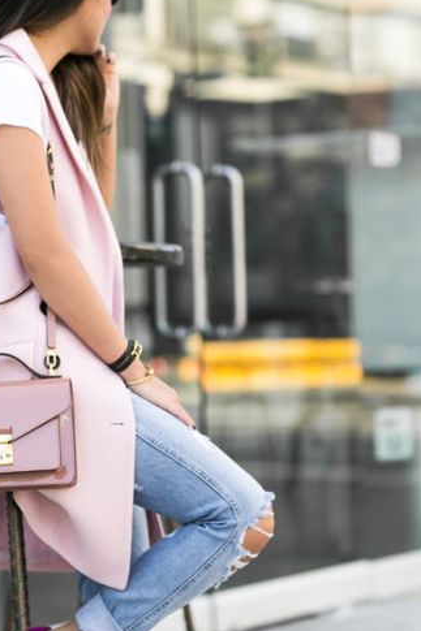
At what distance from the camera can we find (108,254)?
3853mm

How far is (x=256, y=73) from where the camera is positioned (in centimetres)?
757

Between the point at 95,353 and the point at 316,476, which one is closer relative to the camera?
the point at 95,353

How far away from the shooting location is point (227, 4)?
744cm

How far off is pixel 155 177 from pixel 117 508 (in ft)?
11.2

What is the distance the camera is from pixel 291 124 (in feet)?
25.4

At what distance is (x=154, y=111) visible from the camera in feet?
23.0

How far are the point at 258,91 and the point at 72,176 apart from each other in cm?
386

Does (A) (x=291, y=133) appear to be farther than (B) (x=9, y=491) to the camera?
Yes

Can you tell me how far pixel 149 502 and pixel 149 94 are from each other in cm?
337

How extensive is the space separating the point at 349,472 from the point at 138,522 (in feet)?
12.6

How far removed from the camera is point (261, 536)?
385cm

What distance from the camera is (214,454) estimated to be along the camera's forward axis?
149 inches

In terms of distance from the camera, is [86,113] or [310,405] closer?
[86,113]

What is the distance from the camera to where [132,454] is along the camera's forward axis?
364 cm

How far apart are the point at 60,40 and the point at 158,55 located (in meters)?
3.18

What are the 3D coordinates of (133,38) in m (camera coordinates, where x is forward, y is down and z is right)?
(6.98, -0.87, -0.24)

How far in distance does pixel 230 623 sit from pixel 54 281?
3.66 m

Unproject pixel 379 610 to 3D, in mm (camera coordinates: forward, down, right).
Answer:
(7648, 1012, 579)

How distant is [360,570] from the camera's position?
7.88 meters

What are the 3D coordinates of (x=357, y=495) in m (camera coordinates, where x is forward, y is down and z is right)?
(7.97, 0.64, 0.53)
